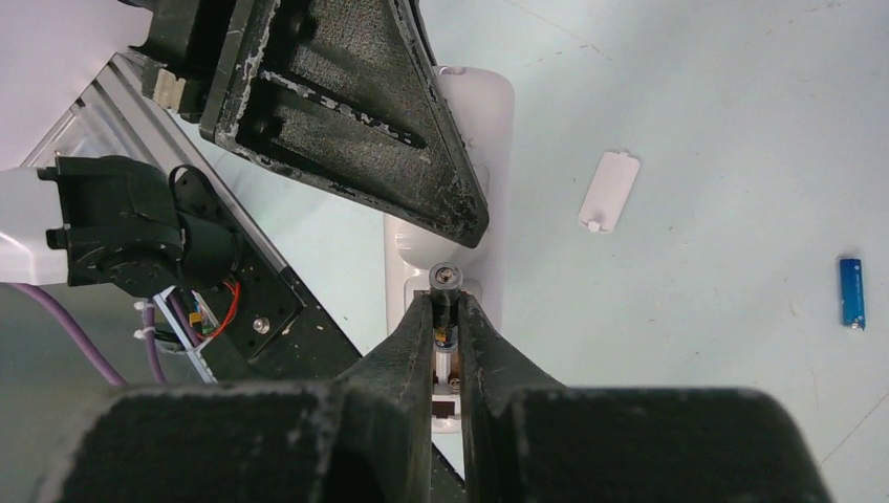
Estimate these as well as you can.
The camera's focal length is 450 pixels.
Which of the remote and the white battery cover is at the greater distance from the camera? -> the white battery cover
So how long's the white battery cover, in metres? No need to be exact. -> 0.07 m
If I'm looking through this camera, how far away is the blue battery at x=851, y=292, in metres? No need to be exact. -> 0.28 m
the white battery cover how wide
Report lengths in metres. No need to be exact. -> 0.03 m
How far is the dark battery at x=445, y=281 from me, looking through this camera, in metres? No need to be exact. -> 0.15 m
